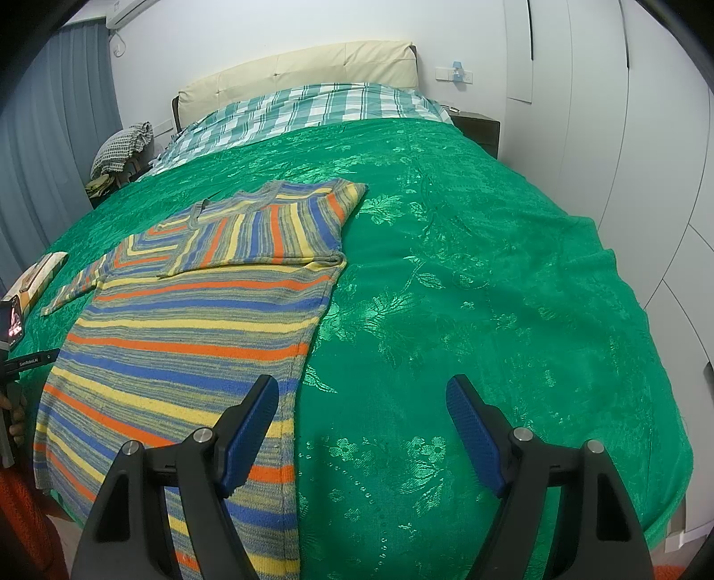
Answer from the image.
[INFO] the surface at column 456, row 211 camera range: 292 mm.
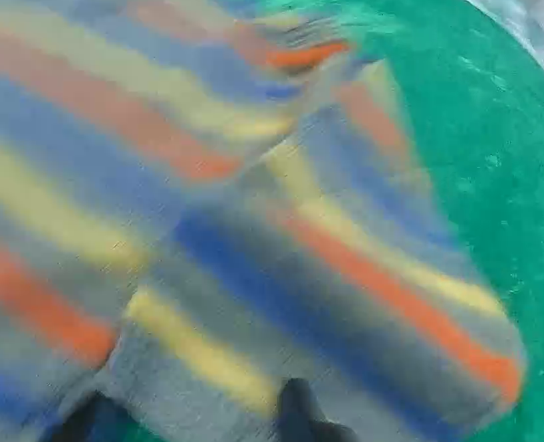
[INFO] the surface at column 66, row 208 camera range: 111 mm.
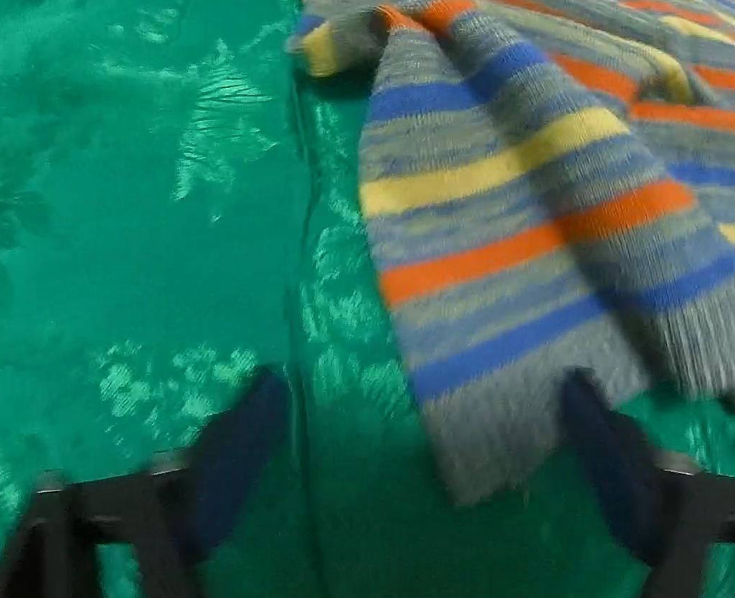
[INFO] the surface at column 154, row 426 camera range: 117 mm.
